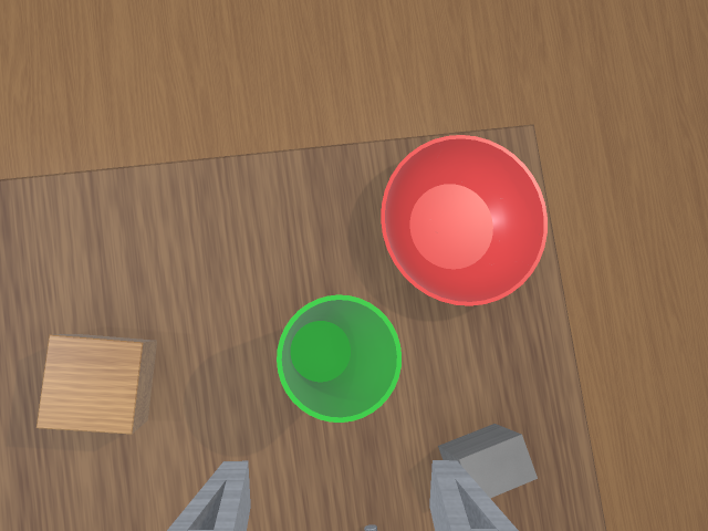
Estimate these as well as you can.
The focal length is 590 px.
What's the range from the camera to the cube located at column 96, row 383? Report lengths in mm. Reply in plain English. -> Measured from the camera, the cube located at column 96, row 383 is 375mm away.
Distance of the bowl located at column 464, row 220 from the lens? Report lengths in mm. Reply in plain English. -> The scene depth at the bowl located at column 464, row 220 is 486mm.
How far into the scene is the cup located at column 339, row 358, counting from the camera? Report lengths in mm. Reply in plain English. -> From the lens, the cup located at column 339, row 358 is about 457mm away.
